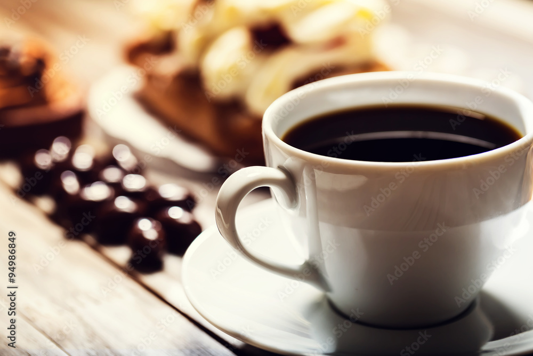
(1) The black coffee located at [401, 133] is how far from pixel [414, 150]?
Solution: around 1.2 cm
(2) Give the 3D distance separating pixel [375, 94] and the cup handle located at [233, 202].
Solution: around 6.8 cm
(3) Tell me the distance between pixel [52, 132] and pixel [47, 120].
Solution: around 0.6 cm
